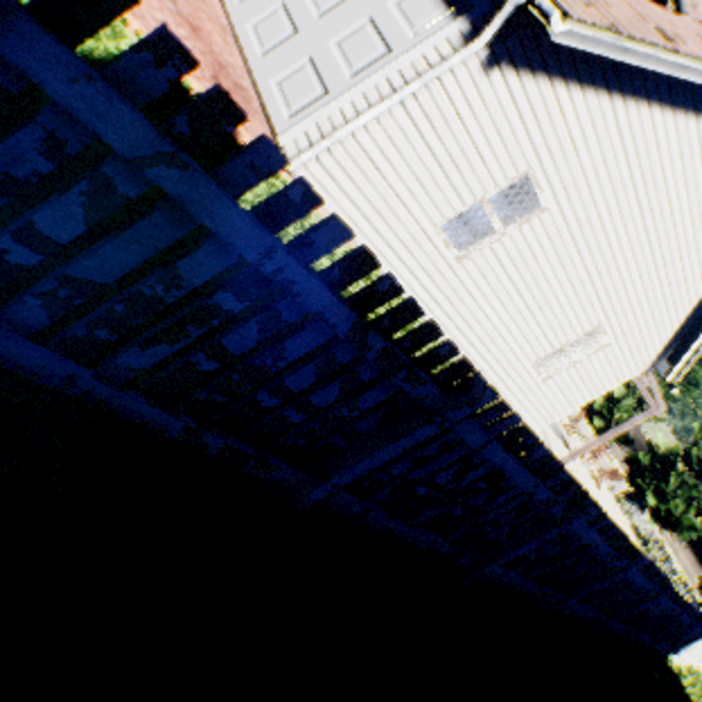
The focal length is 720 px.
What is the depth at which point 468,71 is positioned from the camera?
25.9 ft

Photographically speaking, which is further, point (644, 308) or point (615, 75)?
point (644, 308)

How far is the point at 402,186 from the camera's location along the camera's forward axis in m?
9.03

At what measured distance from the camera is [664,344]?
15.0 metres

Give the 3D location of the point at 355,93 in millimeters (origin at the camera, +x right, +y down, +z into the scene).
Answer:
(72, -3104, 8501)

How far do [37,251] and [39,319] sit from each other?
288mm

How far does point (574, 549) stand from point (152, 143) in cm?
595

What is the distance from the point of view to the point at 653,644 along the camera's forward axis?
1422cm

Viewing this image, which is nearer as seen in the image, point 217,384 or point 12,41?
point 12,41

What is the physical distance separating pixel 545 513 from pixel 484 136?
16.7 ft

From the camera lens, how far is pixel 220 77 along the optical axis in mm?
8286

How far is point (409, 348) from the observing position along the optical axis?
3.10 metres

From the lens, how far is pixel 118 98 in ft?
5.76

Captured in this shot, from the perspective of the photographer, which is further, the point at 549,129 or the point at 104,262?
the point at 549,129

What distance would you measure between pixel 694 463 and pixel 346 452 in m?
40.9

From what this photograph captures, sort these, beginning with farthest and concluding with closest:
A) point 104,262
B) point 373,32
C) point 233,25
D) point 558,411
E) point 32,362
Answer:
point 558,411 > point 233,25 > point 373,32 > point 32,362 > point 104,262

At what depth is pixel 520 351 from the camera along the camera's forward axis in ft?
43.6

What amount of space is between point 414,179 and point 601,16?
2.88 m

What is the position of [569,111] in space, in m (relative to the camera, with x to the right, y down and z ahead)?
(2.82, -3.07, 8.84)

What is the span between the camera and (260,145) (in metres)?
2.03

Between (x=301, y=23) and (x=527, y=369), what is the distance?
7652 mm

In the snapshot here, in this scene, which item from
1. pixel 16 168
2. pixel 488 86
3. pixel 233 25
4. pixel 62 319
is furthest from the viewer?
pixel 233 25

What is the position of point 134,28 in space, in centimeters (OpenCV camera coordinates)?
(-186, -281, 625)
